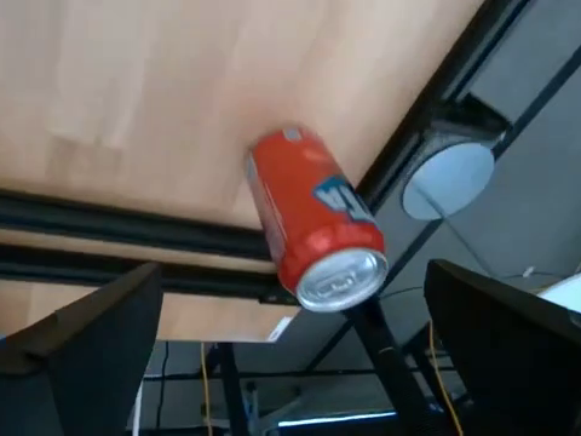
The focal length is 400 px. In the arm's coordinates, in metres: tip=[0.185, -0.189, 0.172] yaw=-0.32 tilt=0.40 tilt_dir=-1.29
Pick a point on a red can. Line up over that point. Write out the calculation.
Red can: pixel (323, 235)
Spot straight below the gripper: (197, 59)
Offset right in the image: about 0.054 m
Offset up in the image: about -0.070 m
Image right, in the arm's axes = (cos(yaw), sin(yaw)) = (cos(-0.32), sin(-0.32)) = (0.949, -0.315)
Image up, in the arm's axes = (-sin(yaw), cos(yaw)) = (0.315, 0.949)
Move = offset right * image right + offset up * image up = 0.054 * (0.949, -0.315) + (-0.070) * (0.315, 0.949) = (0.029, -0.083) m
Goal = tip + move = (0.185, -0.189) + (0.029, -0.083) = (0.214, -0.272) m
Length of the move = sqrt(0.029^2 + (-0.083)^2) = 0.088 m
Lined up already (within 0.02 m)? 0.088 >= 0.02, so no
